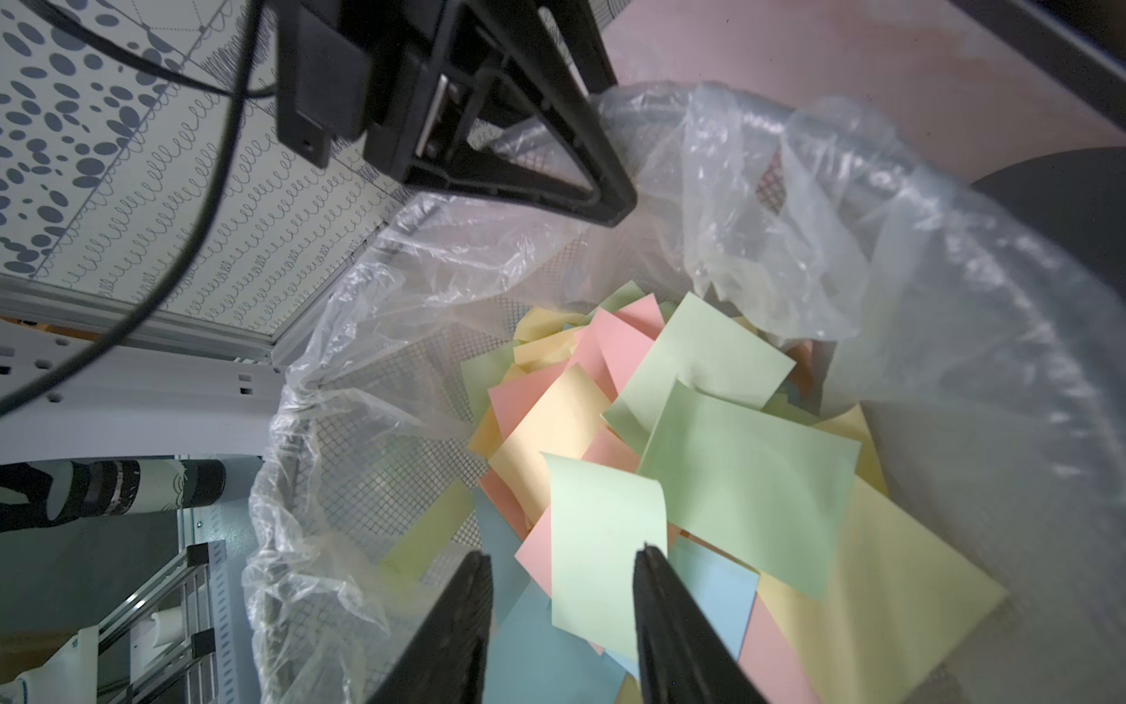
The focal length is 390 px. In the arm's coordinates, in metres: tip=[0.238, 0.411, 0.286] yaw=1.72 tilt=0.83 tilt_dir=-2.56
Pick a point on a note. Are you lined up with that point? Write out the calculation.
Note: pixel (609, 517)
Where the gripper would land if it went straight down: (626, 532)
Gap right in the image ≈ -0.006 m
Gap up in the image ≈ 0.004 m
Image right, in the arm's axes = (cos(yaw), sin(yaw)) = (cos(1.72), sin(1.72)) = (-0.149, 0.989)
Image up, in the arm's axes = (-sin(yaw), cos(yaw)) = (-0.989, -0.149)
Move = gap right × image right + gap up × image up = -0.006 × (-0.149, 0.989) + 0.004 × (-0.989, -0.149) = (-0.003, -0.007) m
Goal = tip + move = (0.238, 0.411) + (-0.003, -0.007) = (0.235, 0.404) m
Distance to move = √((-0.003)² + (-0.007)²) = 0.008 m
Lined up (within 0.02 m)? 0.008 < 0.02, so yes
